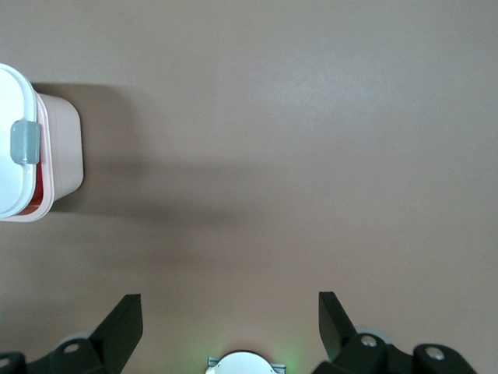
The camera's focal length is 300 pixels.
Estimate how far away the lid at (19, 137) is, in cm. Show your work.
True size ≈ 21.8 cm
Endpoints: (19, 73), (19, 211)
Size in pixels = 211 - 73 = 138 px
Distance = focal length · true size / size in pixels = 300 · 21.8 / 138 = 47.4 cm
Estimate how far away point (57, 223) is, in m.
0.670
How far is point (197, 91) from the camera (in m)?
0.587
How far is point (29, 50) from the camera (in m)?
0.592
